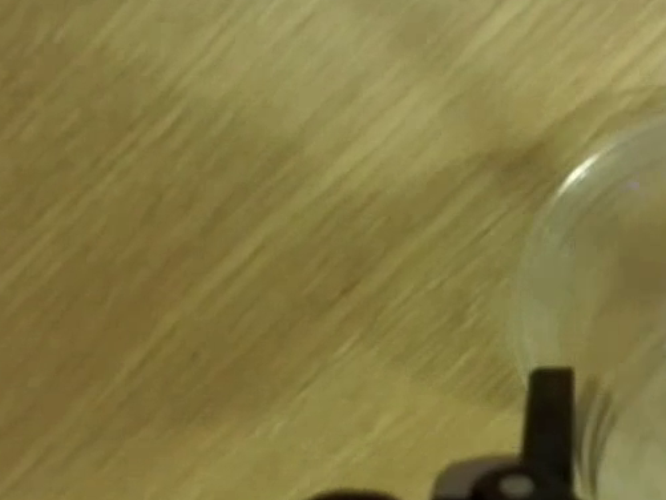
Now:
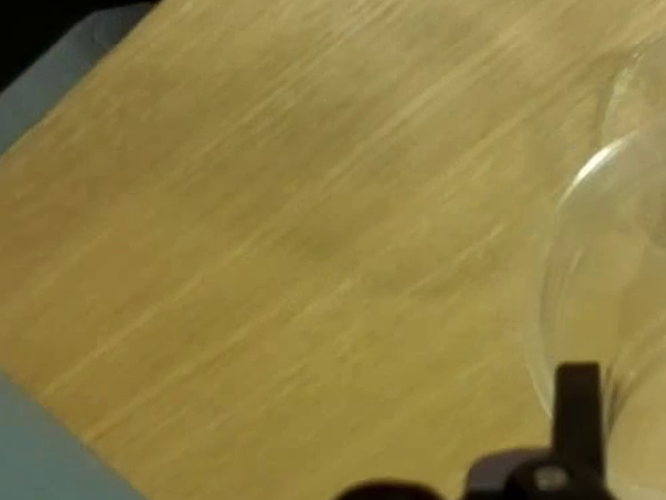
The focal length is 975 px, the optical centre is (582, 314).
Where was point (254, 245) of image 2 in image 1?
[33, 466]
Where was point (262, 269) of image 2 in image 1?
[50, 497]
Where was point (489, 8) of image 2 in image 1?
[328, 111]
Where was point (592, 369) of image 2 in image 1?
on the gripper
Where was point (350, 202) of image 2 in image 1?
[161, 400]
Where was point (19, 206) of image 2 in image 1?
out of view
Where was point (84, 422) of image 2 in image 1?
out of view
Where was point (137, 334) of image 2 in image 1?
out of view
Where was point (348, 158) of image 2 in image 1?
[150, 340]
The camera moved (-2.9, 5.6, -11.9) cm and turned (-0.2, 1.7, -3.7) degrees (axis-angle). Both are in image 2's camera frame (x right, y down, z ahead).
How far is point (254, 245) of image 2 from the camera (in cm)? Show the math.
In image 1: (33, 466)
Lens distortion: small
Without the rotation = (33, 466) rotated by (0.2, -1.7, 3.7) degrees = (-14, 428)
Disparity in x = -14 − 254 = -268 px
Pixels from centre = -14 − 582 = -596 px
Depth = (focal length × move right − pixels from centre × move ahead) ÷ disparity = (975 × (-2.9) − (-596) × (-11.9)) ÷ (-268) = (-2827.5 − 7092.4) ÷ (-268) = -9919.9 ÷ (-268) = 37.0 cm
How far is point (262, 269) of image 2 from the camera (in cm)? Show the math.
In image 1: (50, 497)
Lens distortion: small
Without the rotation = (50, 497) rotated by (0.2, -1.7, 3.7) degrees = (1, 460)
Disparity in x = 1 − 262 = -261 px
Pixels from centre = 1 − 582 = -581 px
Depth = (focal length × move right − pixels from centre × move ahead) ÷ disparity = (975 × (-2.9) − (-581) × (-11.9)) ÷ (-261) = (-2827.5 − 6913.9) ÷ (-261) = -9741.4 ÷ (-261) = 37.3 cm
